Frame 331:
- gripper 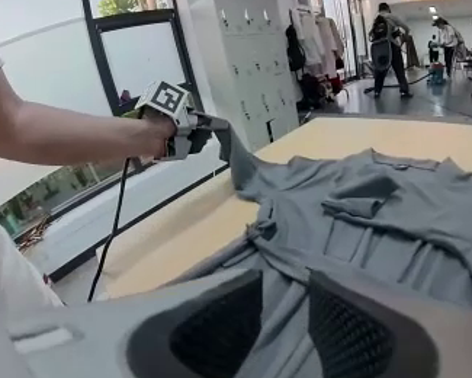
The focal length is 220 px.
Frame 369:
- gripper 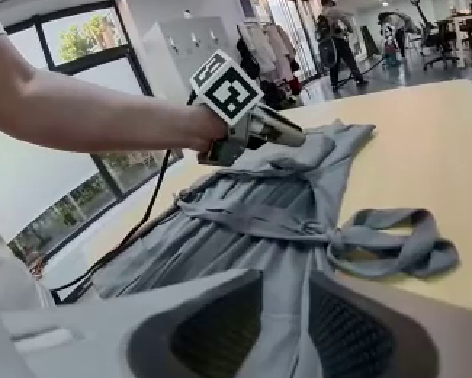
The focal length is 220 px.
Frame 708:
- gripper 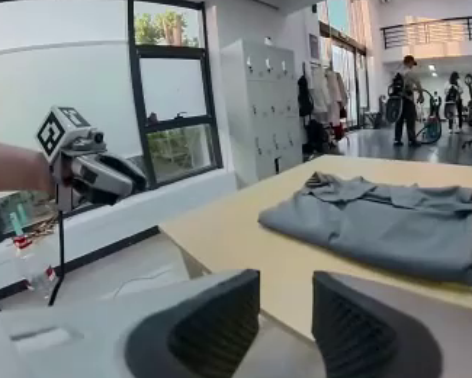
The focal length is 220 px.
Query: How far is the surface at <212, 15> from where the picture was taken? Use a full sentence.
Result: Seen from the camera, the surface at <212, 15> lies at a depth of 223.8 cm.
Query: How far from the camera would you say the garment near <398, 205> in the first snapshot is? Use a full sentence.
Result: Seen from the camera, the garment near <398, 205> in the first snapshot lies at a depth of 31.9 cm.
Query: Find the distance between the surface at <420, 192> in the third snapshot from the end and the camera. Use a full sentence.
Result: The surface at <420, 192> in the third snapshot from the end lies at roughly 32.2 cm from the camera.
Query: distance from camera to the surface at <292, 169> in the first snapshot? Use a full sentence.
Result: The depth of the surface at <292, 169> in the first snapshot is 55.5 cm.
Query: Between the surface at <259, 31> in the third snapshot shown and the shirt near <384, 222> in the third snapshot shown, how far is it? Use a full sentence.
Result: Between the shirt near <384, 222> in the third snapshot shown and the surface at <259, 31> in the third snapshot shown, the distance is 316.5 cm.
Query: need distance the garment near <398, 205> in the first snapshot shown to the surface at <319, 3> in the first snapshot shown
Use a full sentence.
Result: Measured in 3D, the distance from the garment near <398, 205> in the first snapshot shown to the surface at <319, 3> in the first snapshot shown is 505.5 cm.
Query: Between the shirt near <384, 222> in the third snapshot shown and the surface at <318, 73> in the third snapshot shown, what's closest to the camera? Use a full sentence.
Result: Between the surface at <318, 73> in the third snapshot shown and the shirt near <384, 222> in the third snapshot shown, the nearer to the camera turns out to be the shirt near <384, 222> in the third snapshot shown.
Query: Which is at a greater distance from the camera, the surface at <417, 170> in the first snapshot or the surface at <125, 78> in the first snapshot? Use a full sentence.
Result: Between the surface at <417, 170> in the first snapshot and the surface at <125, 78> in the first snapshot, the more distant from the lens is the surface at <125, 78> in the first snapshot.
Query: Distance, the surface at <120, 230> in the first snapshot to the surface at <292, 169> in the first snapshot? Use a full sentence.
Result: The straight-line distance between the surface at <120, 230> in the first snapshot and the surface at <292, 169> in the first snapshot is 201.2 cm.
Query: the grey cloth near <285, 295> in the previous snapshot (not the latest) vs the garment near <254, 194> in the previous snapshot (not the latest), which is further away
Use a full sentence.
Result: Measured from the camera, the farther of the grey cloth near <285, 295> in the previous snapshot (not the latest) and the garment near <254, 194> in the previous snapshot (not the latest) is the garment.
